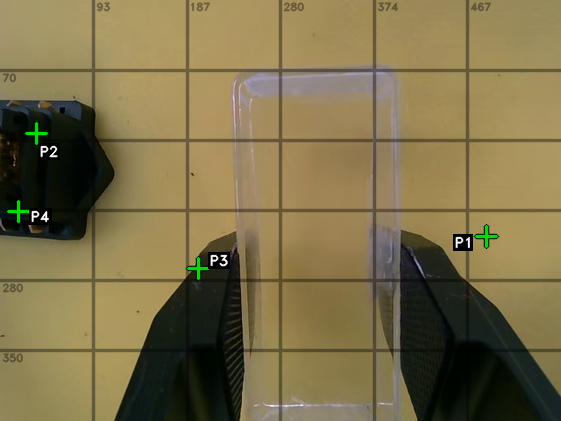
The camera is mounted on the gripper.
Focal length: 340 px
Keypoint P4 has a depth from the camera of 10.6 centimeters.
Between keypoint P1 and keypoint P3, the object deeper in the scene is keypoint P1.
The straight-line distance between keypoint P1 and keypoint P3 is 9.1 centimeters.
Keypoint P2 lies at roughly 10.6 centimeters from the camera.
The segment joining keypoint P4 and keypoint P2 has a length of 2.5 centimeters.
